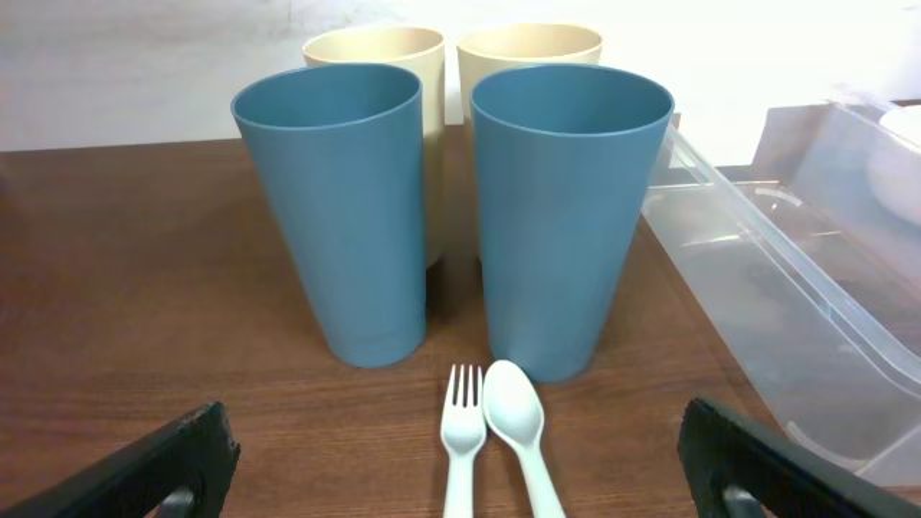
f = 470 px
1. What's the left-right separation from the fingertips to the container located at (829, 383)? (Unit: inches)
Just about 6.6in to the right.
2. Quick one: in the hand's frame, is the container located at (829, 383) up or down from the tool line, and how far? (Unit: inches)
Shift 2.8in down.
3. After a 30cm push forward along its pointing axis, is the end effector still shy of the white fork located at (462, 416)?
no
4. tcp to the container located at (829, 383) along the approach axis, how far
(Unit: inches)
3.7in forward.
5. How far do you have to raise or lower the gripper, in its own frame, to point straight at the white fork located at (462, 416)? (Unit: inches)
It's 4.9in down.
